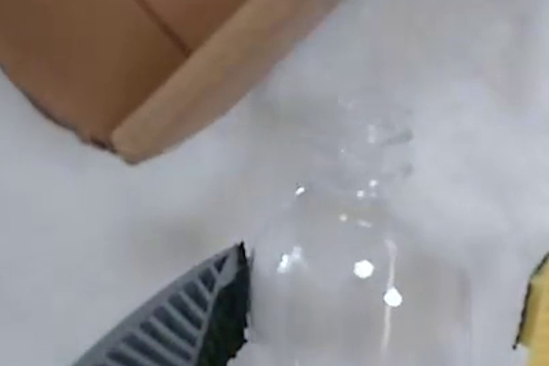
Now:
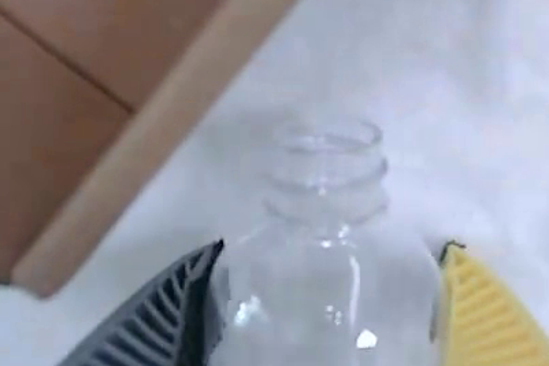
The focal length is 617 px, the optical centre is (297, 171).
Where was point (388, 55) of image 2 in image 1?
[431, 60]
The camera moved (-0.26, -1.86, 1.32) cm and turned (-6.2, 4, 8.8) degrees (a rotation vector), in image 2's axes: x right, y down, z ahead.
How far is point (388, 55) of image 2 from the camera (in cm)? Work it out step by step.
In image 1: (431, 60)
Lens distortion: small
With the camera's turn undone = (431, 60) rotated by (6.2, -4, -8.8) degrees = (366, -25)
Shift in y = -25 - 55 = -80 px
Pixels from centre = -25 - 171 = -196 px
Depth = (focal length * move down - pixels from centre * move ahead) / shift = (617 * (-1.86) - (-196) * 1.32) / (-80) = (-1147.62 - (-258.72)) / (-80) = -888.9 / (-80) = 11.1 cm
